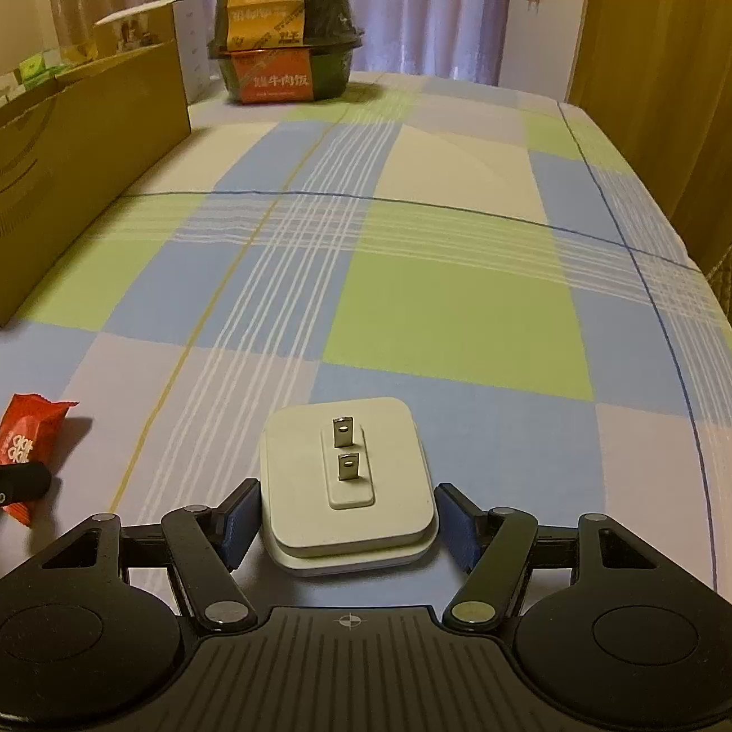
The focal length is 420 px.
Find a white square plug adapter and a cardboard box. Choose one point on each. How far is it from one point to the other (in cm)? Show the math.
White square plug adapter: at (348, 501), depth: about 12.1 cm
Cardboard box: at (45, 184), depth: about 24.0 cm
Gap across the image: about 31.3 cm
Depth gap = 24.0 - 12.1 = 11.9 cm
Straight-line distance = sqrt(gap across the image^2 + depth gap^2) = sqrt(31.3^2 + 11.9^2) = 33.5 cm
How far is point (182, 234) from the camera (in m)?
0.292
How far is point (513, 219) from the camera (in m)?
0.301
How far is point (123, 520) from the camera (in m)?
0.165
